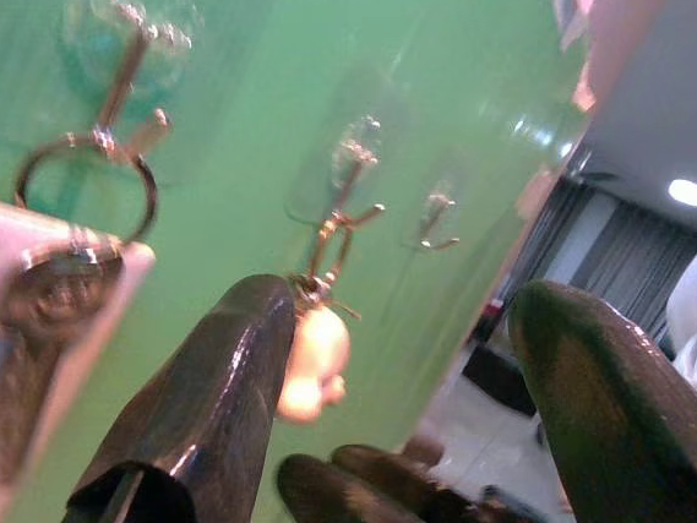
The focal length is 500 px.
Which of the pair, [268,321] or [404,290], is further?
[404,290]

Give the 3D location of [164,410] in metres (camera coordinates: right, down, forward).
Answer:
(-0.023, 0.019, 0.063)

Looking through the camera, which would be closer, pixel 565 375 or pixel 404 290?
pixel 565 375

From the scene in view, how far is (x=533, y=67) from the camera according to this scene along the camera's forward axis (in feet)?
0.778

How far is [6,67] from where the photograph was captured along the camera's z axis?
0.075 metres

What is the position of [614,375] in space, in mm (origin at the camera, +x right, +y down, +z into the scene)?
(37, 16, 68)

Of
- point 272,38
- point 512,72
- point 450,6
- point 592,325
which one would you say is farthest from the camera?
point 512,72

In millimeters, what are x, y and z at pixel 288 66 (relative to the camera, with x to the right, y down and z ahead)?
(-14, -45, 116)

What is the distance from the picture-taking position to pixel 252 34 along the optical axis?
10.4 centimetres

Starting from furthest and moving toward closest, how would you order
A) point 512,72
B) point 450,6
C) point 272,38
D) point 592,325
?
point 512,72 → point 450,6 → point 272,38 → point 592,325

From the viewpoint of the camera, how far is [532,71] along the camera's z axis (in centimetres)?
23.8

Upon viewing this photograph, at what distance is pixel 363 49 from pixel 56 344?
0.329 feet

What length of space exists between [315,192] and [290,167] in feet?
0.050

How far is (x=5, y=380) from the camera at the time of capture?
0.290ft

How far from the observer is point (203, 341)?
74 millimetres

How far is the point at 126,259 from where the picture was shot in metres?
0.096

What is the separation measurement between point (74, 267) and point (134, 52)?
0.126 feet

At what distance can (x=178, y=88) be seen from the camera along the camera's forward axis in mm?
96

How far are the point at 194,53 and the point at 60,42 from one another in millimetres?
23

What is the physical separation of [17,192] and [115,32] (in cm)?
3.1

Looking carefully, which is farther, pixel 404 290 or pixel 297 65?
pixel 404 290

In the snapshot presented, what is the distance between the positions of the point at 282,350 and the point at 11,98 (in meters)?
0.058

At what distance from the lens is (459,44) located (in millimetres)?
170
